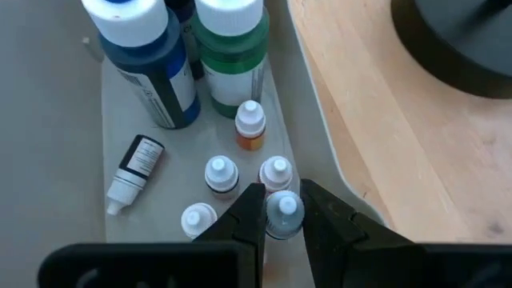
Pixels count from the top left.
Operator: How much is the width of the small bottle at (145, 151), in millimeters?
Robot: 17
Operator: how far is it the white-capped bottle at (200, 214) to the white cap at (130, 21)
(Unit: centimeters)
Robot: 8.5
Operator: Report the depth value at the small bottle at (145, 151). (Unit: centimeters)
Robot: 15.1
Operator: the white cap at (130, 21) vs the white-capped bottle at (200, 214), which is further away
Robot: white-capped bottle
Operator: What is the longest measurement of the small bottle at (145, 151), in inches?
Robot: 1.9
